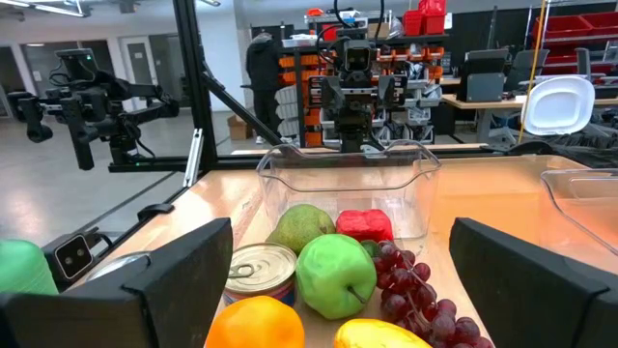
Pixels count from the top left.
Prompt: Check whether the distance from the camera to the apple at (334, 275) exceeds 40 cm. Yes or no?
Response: No.

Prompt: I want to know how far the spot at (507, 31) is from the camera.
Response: 438.3 cm.

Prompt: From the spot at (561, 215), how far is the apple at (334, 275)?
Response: 31.3 cm.

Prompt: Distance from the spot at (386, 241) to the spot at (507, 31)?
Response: 532.7 cm.

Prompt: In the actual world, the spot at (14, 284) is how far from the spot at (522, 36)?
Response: 563.5 cm.

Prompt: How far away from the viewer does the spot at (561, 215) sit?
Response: 38.3 cm.

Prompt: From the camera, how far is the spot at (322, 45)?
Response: 242.4 cm.

